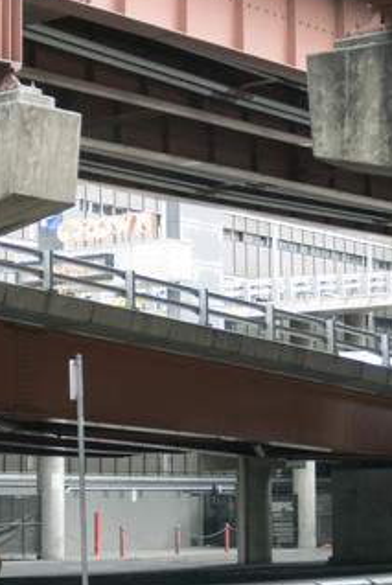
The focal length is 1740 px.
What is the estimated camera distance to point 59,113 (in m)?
22.2

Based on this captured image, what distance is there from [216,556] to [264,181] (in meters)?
31.7

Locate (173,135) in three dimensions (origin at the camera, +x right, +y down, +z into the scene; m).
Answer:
(-0.44, -3.17, 35.05)

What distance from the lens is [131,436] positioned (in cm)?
4475

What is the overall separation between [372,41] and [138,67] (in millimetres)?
9778

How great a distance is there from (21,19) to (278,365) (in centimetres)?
1936

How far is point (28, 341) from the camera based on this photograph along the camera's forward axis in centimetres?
3389

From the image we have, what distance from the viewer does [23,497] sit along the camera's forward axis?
221ft

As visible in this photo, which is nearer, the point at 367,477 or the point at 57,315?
the point at 57,315

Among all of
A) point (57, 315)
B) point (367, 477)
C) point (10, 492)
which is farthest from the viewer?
point (10, 492)

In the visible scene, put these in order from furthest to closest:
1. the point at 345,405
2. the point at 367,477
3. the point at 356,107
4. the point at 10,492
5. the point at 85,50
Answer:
the point at 10,492 → the point at 367,477 → the point at 345,405 → the point at 85,50 → the point at 356,107

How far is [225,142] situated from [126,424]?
6.36m

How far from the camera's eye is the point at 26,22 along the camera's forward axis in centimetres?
2527

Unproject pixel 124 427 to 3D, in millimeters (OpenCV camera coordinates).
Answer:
(-1626, 3056, 39578)

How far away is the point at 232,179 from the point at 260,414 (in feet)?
18.6

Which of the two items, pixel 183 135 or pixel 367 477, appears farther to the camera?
pixel 367 477

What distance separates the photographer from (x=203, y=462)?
2138 inches

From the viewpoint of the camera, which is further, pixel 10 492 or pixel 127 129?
pixel 10 492

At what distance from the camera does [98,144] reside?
3379 centimetres

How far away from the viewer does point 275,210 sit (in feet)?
150

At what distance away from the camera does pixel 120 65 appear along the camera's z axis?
2871 cm

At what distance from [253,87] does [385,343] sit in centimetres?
1501

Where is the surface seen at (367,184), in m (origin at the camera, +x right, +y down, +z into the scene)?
(3.78, -2.38, 38.64)
